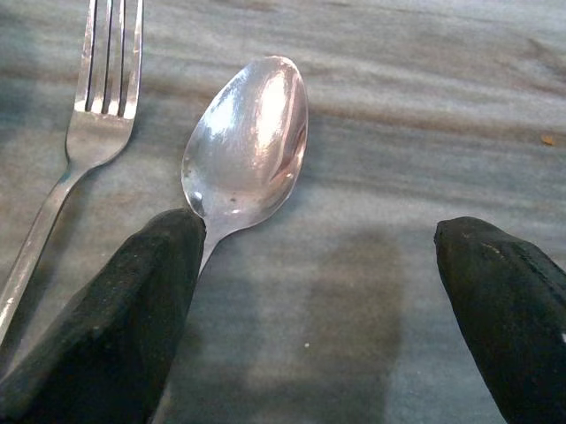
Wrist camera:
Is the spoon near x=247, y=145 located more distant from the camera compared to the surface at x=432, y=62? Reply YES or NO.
NO
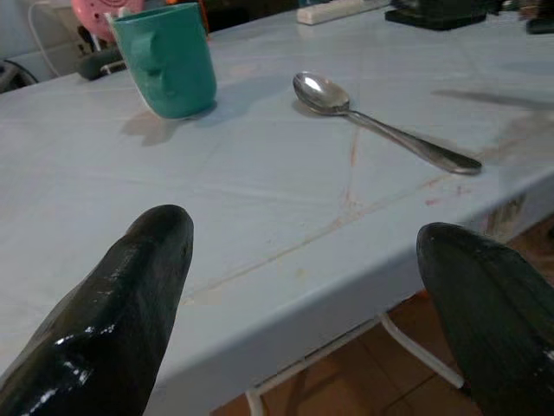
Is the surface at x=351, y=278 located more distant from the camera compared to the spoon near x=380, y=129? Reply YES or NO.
NO
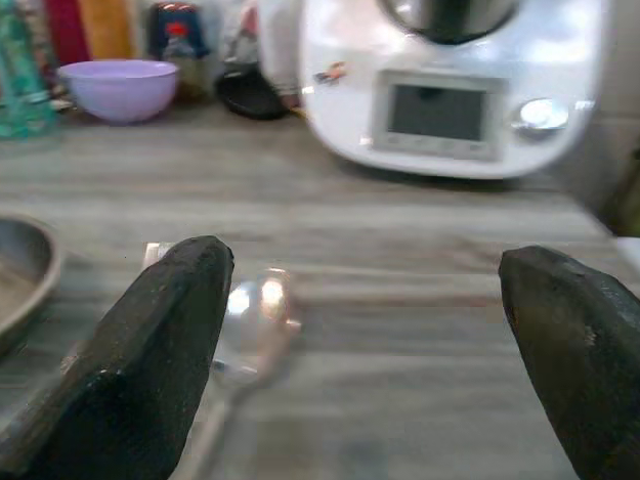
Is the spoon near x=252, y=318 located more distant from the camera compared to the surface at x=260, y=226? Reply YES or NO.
NO
